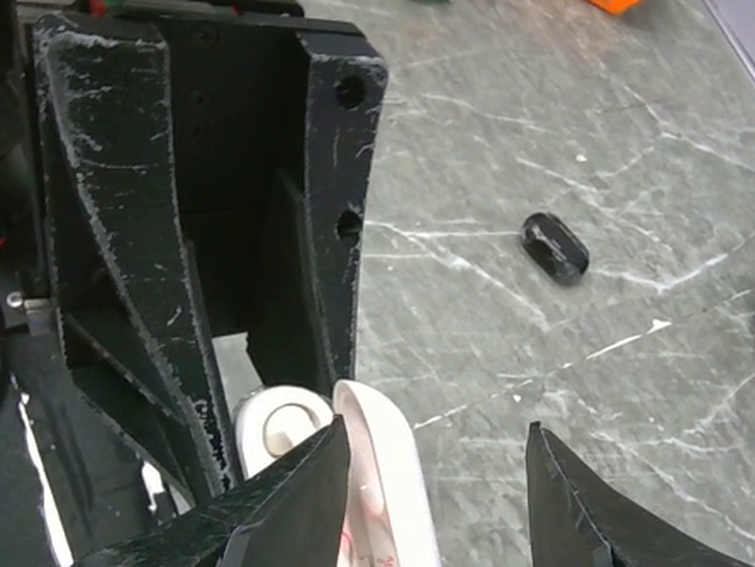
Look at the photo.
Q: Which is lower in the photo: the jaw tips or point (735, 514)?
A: Point (735, 514).
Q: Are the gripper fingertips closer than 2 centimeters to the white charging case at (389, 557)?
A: No.
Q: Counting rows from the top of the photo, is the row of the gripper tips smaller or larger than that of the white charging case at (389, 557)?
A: Smaller.
